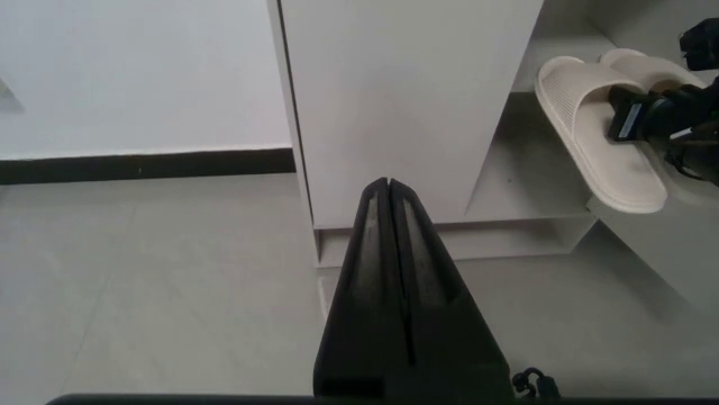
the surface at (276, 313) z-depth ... 68 centimeters
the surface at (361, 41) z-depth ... 38 centimeters
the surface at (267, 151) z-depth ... 80 centimeters
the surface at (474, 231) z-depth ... 78 centimeters
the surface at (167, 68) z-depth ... 66 centimeters
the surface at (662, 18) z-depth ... 50 centimeters
